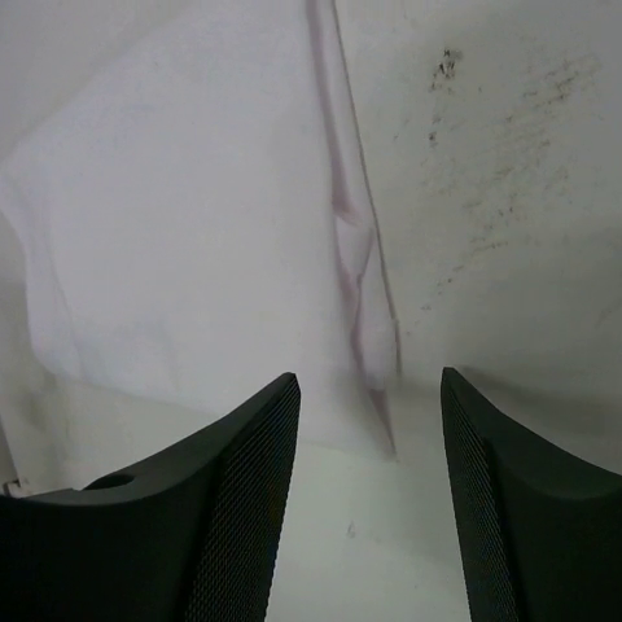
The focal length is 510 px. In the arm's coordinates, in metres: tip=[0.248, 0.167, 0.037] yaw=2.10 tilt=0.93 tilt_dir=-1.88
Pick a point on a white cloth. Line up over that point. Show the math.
White cloth: pixel (180, 204)
Going straight down, the gripper lands at: (411, 364)
Error right in the picture ≈ -0.131 m
Error up in the picture ≈ 0.051 m
Picture right, in the arm's axes = (cos(yaw), sin(yaw)) = (cos(2.10), sin(2.10)) = (-0.505, 0.863)
Picture up, in the arm's axes = (-sin(yaw), cos(yaw)) = (-0.863, -0.505)
Move = error right · picture right + error up · picture up = -0.131 · (-0.505, 0.863) + 0.051 · (-0.863, -0.505) = (0.022, -0.139) m
Target = tip + move = (0.248, 0.167) + (0.022, -0.139) = (0.270, 0.028) m
Distance to move = √(0.022² + (-0.139)²) = 0.141 m
Lined up already (within 0.02 m)? 0.141 ≥ 0.02, so no
